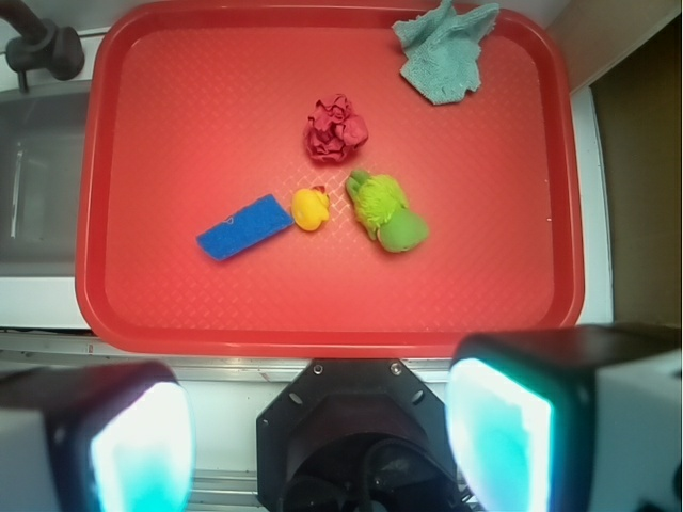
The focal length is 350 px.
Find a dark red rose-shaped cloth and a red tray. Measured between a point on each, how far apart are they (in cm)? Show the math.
Dark red rose-shaped cloth: pixel (335, 128), depth ≈ 27.1 cm
Red tray: pixel (160, 139), depth ≈ 29.5 cm
Gap across the image ≈ 14.9 cm
Depth gap = 29.5 - 27.1 = 2.4 cm
Total distance = √(gap across the image² + depth gap²) = √(14.9² + 2.4²) = 15.1 cm
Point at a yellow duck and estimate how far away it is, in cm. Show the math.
Pixel: (311, 208)
Opposite edges: (310, 188), (310, 230)
Size in the image = 230 - 188 = 42 px
Physical size ≈ 3.4 cm
Distance from the camera = focal length × physical size / size in the image = 350 × 3.4 / 42 = 28.3 cm
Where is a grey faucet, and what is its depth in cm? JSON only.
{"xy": [43, 45], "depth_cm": 26.4}
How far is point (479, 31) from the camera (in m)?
0.280
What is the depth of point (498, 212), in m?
0.295
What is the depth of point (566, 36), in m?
0.285
